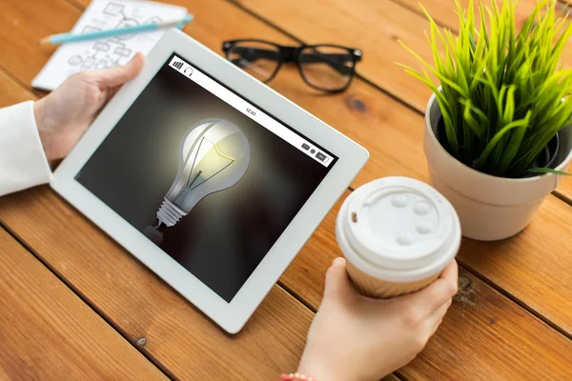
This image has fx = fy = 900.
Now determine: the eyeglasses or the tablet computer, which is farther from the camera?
the eyeglasses

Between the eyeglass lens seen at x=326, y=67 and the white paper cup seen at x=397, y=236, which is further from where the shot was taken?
the eyeglass lens

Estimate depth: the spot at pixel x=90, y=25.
38.6 inches

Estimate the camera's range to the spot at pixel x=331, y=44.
37.4 inches

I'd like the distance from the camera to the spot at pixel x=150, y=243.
32.1 inches

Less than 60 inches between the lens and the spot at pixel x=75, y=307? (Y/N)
Y

